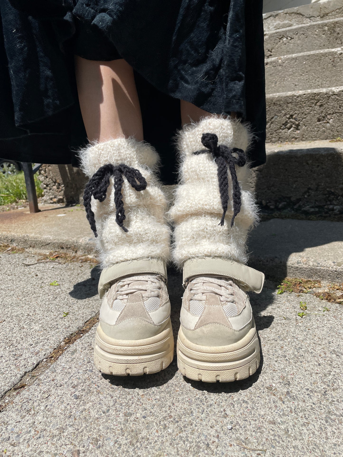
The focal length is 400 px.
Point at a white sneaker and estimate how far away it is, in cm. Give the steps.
Pixel: (218, 323)
Endpoints: (217, 380), (218, 258)
Size in pixels = sqrt((218 - 217)^2 + (380 - 258)^2) = 122 px
Physical size ≈ 17.3 cm
Distance = focal length * physical size / size in pixels = 400 * 17.3 / 122 = 56.7 cm
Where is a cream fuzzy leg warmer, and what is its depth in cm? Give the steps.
Pixel: (207, 197)
Endpoints: (208, 256), (211, 116)
Size in pixels = sqrt((211 - 208)^2 + (256 - 116)^2) = 140 px
Physical size ≈ 23.1 cm
Distance = focal length * physical size / size in pixels = 400 * 23.1 / 140 = 66.0 cm
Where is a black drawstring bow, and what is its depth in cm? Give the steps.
Pixel: (222, 173)
Endpoints: (214, 133), (232, 225)
Size in pixels = sqrt((232 - 214)^2 + (225 - 133)^2) = 94 px
Physical size ≈ 15.2 cm
Distance = focal length * physical size / size in pixels = 400 * 15.2 / 94 = 64.7 cm
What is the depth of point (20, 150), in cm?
77.2
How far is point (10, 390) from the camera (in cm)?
54.6
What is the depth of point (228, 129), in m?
0.65
